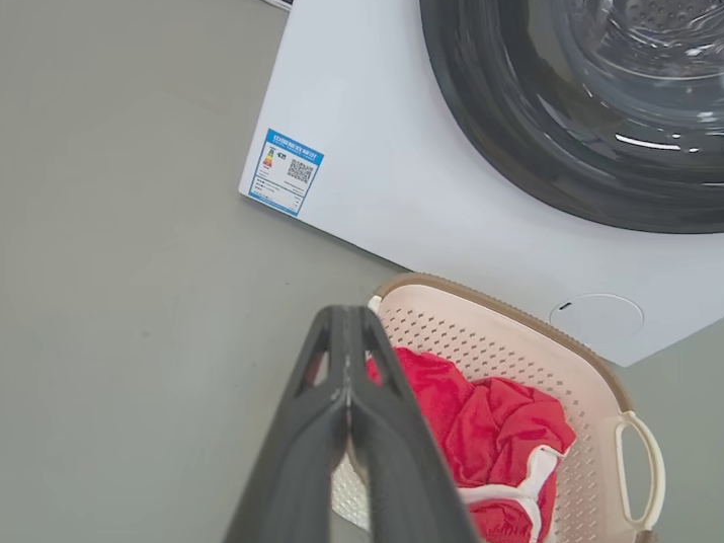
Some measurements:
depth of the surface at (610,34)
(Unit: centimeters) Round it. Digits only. 45
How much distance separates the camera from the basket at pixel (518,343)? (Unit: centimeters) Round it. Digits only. 57
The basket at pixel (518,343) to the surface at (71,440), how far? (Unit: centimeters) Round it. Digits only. 47
